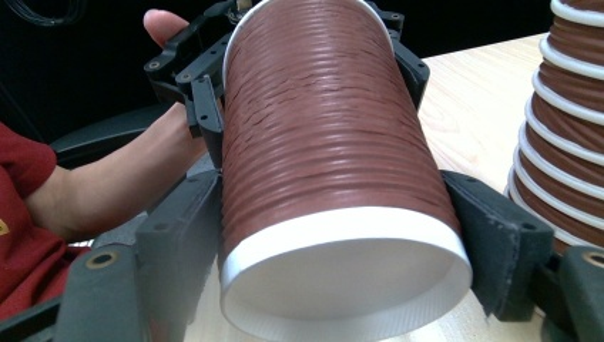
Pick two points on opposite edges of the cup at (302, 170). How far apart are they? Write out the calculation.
Real span: about 6.3 cm
Endpoints: (222, 170), (438, 170)
Span in the image = 438 - 222 = 216 px
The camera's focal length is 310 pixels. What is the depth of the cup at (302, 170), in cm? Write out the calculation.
Depth = focal length * real span / span in the image = 310 * 6.3 / 216 = 9.0 cm
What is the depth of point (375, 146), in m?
0.083
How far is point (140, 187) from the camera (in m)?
0.297
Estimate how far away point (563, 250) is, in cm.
13.5
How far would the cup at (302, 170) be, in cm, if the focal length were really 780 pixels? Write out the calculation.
Depth = focal length * real span / span in the image = 780 * 6.3 / 216 = 22.8 cm
